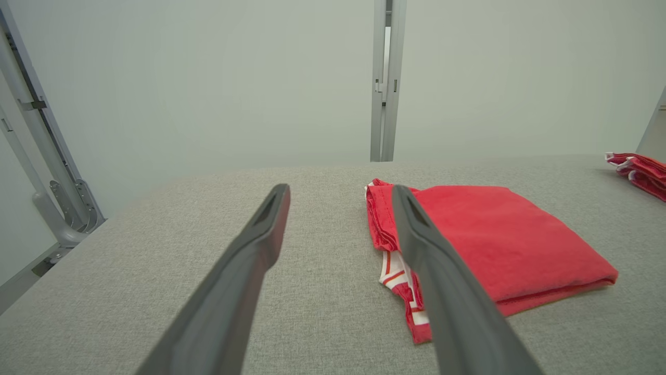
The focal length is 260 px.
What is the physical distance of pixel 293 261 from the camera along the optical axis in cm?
28.0

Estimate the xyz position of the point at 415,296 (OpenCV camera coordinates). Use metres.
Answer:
(0.070, 0.098, 0.210)

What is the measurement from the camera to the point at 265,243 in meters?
0.079

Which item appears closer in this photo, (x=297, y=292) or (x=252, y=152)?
(x=297, y=292)

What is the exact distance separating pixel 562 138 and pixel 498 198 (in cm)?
78.7

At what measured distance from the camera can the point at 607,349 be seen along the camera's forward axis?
19.1 cm

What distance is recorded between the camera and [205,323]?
5.3 cm

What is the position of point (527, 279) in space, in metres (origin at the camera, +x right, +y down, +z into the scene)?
(0.172, 0.089, 0.217)

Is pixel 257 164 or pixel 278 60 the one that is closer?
pixel 278 60

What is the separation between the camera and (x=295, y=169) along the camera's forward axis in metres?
0.503

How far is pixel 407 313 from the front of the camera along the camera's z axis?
0.217m

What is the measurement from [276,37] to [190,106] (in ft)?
1.081

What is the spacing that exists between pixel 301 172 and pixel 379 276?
280 millimetres

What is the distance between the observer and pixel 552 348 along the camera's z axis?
19.6 cm

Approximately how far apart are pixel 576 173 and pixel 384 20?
0.569 metres

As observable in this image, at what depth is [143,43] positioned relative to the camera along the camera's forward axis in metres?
0.674

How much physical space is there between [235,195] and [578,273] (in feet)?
1.420

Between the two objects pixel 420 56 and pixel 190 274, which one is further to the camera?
pixel 420 56

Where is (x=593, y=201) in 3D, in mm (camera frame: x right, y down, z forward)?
(392, 34, 362)

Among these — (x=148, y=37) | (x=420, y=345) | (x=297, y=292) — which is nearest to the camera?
(x=420, y=345)

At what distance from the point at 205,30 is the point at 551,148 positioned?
1146 millimetres

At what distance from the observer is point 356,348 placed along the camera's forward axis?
0.667 ft

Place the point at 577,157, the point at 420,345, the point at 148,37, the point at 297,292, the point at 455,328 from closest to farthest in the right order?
the point at 455,328 < the point at 420,345 < the point at 297,292 < the point at 577,157 < the point at 148,37
